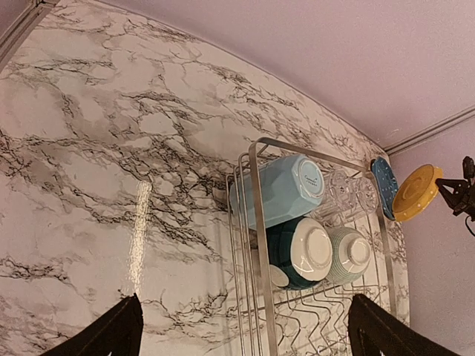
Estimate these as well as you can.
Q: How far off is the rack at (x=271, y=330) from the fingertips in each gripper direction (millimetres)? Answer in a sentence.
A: The gripper-frame move from the fingertips to the rack at (x=271, y=330) is 29 mm right, 151 mm down and 84 mm forward.
